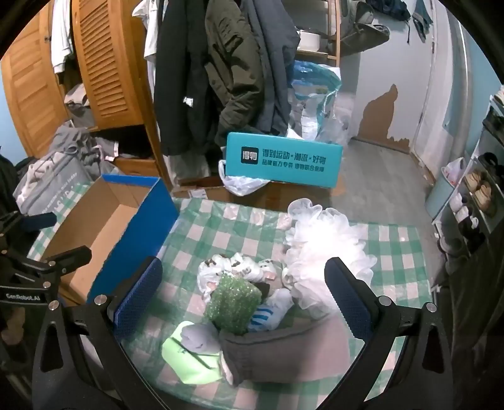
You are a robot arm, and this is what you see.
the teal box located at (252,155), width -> 12.9cm
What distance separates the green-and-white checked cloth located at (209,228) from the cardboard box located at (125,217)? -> 24.1cm
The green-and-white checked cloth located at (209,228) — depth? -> 39.7cm
